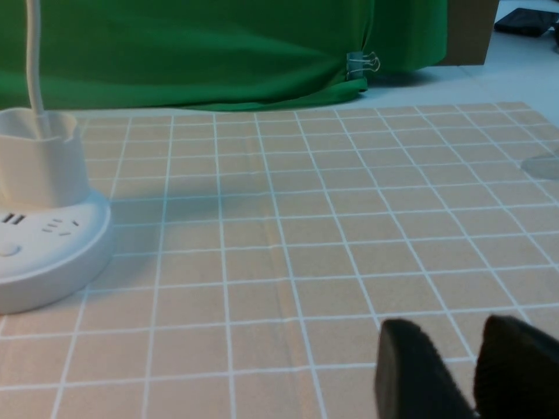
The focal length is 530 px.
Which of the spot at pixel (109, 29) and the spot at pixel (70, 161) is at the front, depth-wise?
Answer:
The nearer one is the spot at pixel (70, 161).
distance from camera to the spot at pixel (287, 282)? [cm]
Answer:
Somewhere near 37.4 cm.
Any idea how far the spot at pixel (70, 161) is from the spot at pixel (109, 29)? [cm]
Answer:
Roughly 26.9 cm.
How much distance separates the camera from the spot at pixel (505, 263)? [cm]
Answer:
It's about 40.4 cm away.
